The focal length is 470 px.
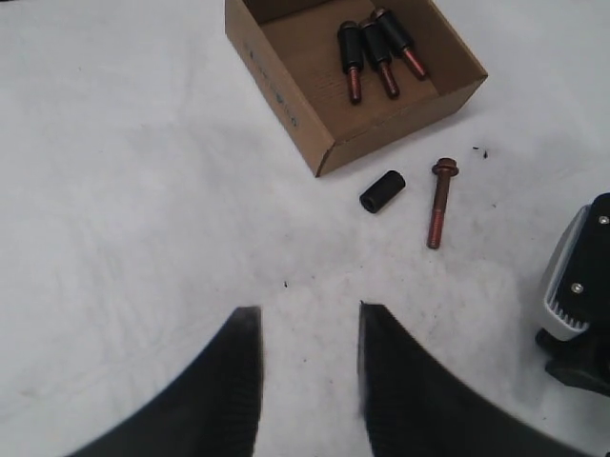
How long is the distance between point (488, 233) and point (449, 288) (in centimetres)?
5.8

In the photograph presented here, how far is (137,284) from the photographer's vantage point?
0.999 feet

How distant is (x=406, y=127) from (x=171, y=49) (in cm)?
19.5

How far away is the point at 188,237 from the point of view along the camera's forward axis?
0.322m

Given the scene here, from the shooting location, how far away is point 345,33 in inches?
15.48

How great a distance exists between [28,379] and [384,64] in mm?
337

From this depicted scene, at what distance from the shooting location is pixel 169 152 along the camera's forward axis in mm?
342

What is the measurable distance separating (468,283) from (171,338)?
0.212 metres

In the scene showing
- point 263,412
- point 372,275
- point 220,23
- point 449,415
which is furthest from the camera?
point 220,23

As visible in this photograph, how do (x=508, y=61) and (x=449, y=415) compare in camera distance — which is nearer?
(x=449, y=415)

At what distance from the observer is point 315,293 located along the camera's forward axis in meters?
0.324

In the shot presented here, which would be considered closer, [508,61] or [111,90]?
[111,90]

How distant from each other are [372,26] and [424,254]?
0.198 m

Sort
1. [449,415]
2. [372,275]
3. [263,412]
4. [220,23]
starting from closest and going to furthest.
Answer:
[449,415] → [263,412] → [372,275] → [220,23]

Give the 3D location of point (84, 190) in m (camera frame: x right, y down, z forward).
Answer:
(-0.150, -0.012, 0.321)

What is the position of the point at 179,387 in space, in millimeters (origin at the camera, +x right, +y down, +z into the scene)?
(-21, 30, 80)

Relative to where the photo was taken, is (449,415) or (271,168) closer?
(449,415)

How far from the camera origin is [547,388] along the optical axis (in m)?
0.329

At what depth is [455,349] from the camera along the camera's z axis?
1.075 ft

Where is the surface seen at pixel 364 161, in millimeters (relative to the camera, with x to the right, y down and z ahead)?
(46, -37, 371)

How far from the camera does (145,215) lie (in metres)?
0.322

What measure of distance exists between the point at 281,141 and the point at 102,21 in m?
0.170

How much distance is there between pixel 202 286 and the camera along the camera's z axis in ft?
1.022
